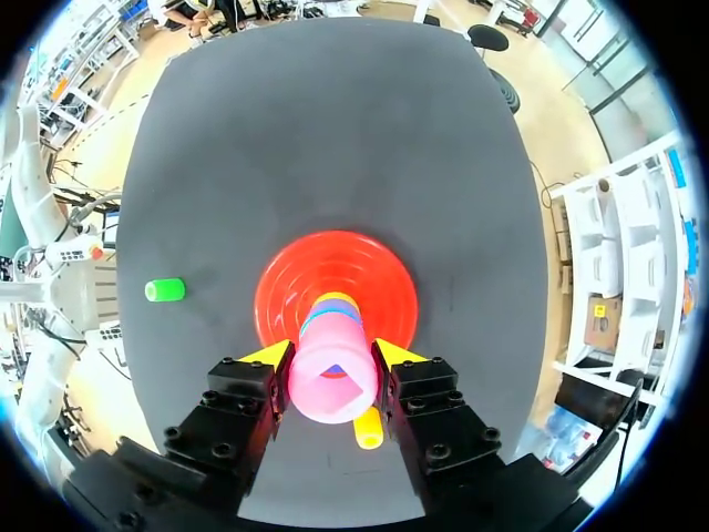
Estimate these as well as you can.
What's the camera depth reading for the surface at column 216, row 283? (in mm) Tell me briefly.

The depth is 249 millimeters.

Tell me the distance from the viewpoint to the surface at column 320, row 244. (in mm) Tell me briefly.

It's about 229 millimeters away.

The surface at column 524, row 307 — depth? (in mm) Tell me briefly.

Approximately 239 millimeters.

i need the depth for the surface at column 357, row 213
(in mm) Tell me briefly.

Roughly 252 millimeters.

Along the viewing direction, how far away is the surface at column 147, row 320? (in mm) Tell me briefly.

246 millimeters, roughly.

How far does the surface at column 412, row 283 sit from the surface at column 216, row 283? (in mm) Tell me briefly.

It comes to 220 millimeters.

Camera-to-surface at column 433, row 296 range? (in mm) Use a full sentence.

The camera is 245 millimeters from the surface at column 433, row 296.

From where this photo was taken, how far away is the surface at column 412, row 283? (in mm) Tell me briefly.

Maybe 226 millimeters.

